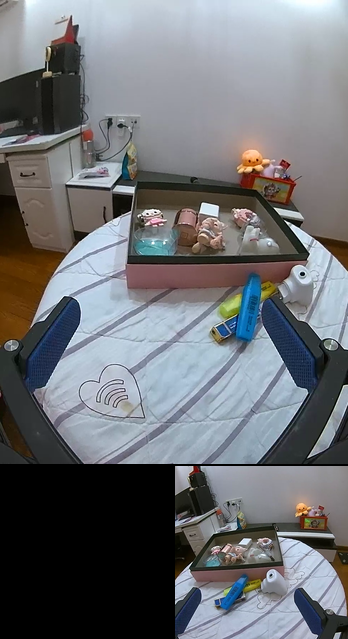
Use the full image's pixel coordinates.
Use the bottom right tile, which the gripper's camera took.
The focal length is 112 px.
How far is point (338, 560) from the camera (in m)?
1.13
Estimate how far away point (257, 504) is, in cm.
133.4
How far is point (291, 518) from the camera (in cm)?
130.3
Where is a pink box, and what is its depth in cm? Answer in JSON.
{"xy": [231, 574], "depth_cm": 30.1}
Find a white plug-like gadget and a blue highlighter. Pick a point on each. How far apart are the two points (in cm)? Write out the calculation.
White plug-like gadget: at (274, 582), depth ~ 23.4 cm
Blue highlighter: at (234, 591), depth ~ 25.6 cm
Offset in the image plane ~ 9.4 cm
Depth offset = 25.6 - 23.4 = 2.2 cm
Straight-line distance = sqrt(offset in the image plane**2 + depth offset**2) = sqrt(9.4**2 + 2.2**2) = 9.7 cm
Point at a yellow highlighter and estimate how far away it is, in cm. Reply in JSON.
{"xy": [252, 583], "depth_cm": 28.6}
